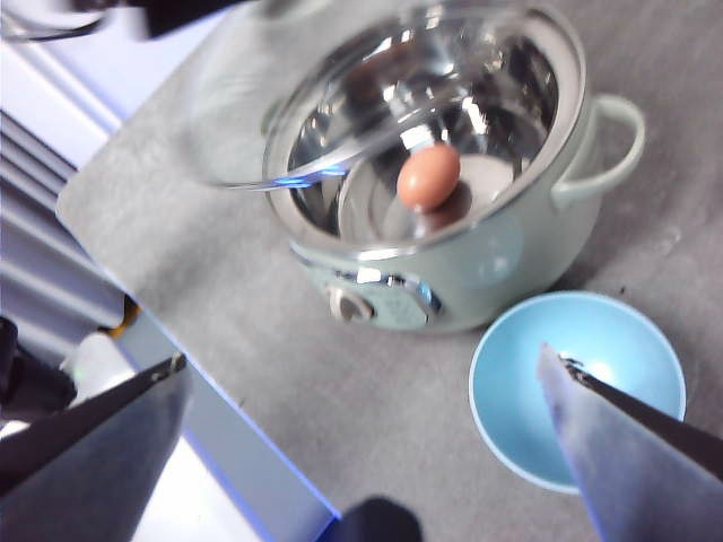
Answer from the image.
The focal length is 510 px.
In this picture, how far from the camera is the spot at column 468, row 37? roughly 15.1 inches
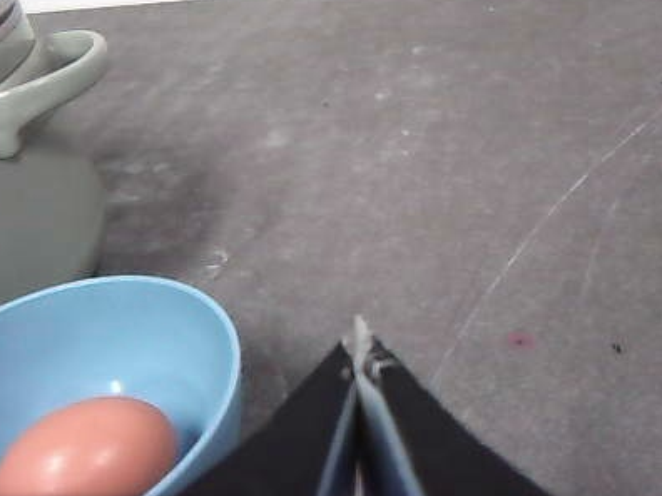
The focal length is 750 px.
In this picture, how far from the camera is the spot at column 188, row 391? roughly 11.2 inches
